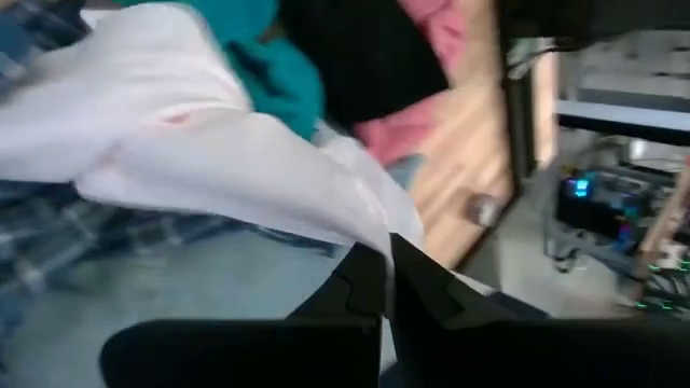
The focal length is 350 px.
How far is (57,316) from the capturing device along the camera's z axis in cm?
19.4

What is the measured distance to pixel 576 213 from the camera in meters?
3.26

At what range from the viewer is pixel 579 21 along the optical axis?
45.2cm

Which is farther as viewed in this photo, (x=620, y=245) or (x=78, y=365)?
(x=620, y=245)

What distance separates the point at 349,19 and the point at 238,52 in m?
0.11

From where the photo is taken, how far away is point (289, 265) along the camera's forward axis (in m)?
0.28

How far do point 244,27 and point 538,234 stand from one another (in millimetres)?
3688

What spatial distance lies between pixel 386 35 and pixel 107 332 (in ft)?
1.03

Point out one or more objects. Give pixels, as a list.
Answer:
- white cloth [194, 140]

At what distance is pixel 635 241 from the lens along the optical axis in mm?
2946

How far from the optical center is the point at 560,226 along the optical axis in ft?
11.21

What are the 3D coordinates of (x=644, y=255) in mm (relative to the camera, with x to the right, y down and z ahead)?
(2469, 499, 2845)

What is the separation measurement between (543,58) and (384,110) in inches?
18.01

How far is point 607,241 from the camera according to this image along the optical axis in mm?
3125

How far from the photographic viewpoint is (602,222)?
310.2 centimetres

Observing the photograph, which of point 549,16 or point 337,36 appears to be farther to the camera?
point 549,16

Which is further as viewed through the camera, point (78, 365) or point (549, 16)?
point (549, 16)

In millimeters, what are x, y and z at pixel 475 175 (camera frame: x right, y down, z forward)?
(242, -36, 638)
